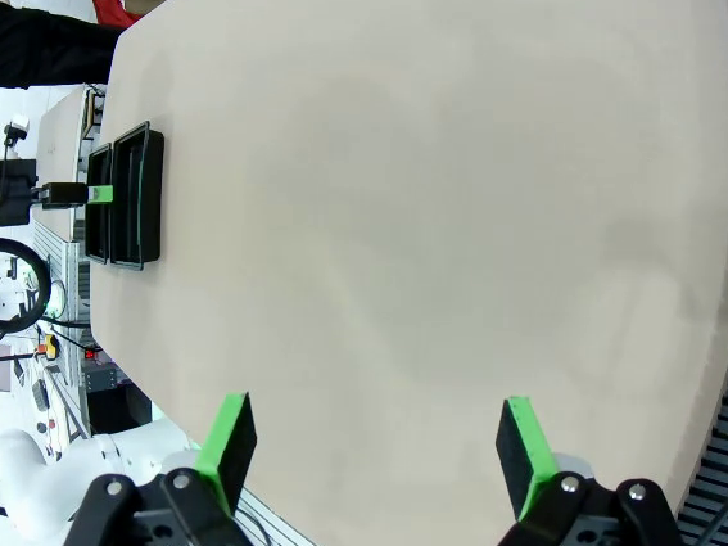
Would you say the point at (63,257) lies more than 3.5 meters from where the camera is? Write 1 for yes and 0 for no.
0

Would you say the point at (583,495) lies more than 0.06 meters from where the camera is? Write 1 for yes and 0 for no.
1

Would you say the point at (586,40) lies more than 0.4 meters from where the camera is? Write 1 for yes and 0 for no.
0

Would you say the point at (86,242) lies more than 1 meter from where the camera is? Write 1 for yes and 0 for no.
0

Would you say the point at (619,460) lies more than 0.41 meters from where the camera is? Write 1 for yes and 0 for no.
0

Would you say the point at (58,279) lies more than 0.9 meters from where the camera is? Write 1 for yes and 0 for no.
1

